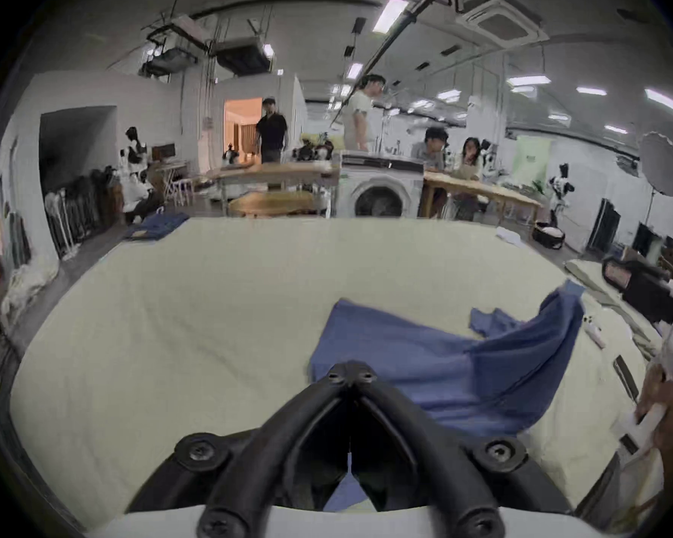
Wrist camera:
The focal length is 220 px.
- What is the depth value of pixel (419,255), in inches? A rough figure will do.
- Pixel (419,255) sits about 25 inches away.
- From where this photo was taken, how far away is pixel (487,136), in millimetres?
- About 4442 millimetres.
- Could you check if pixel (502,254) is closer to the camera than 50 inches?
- yes
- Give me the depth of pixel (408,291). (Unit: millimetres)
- 473 millimetres, roughly.
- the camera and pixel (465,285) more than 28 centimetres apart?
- yes
